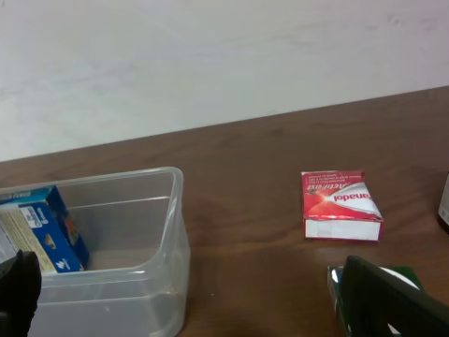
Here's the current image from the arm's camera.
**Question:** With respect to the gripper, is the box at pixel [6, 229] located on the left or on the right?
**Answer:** left

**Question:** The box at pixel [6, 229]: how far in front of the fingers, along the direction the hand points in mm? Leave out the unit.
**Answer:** 170

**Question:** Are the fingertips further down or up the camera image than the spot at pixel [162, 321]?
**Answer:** up

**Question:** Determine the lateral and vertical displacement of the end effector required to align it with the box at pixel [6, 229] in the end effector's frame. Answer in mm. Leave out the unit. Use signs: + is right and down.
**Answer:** (-182, 108)

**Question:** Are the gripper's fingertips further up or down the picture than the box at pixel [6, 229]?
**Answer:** down

